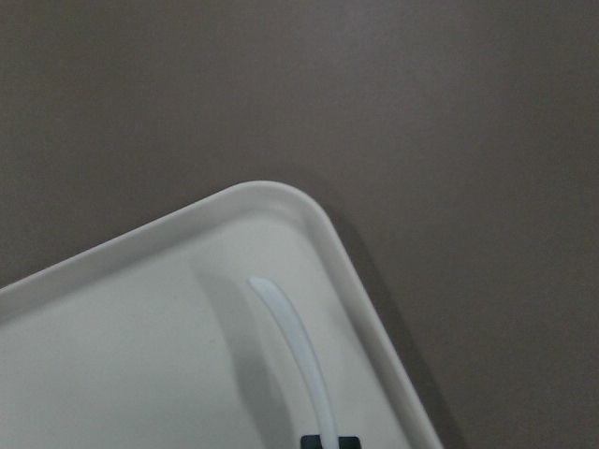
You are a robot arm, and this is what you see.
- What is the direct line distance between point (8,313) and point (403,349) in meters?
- Around 0.173 metres.
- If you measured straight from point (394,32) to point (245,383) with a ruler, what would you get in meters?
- Around 0.191 metres.
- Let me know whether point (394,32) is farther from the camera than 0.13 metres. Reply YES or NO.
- YES.
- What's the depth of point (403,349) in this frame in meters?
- Around 0.191 metres.
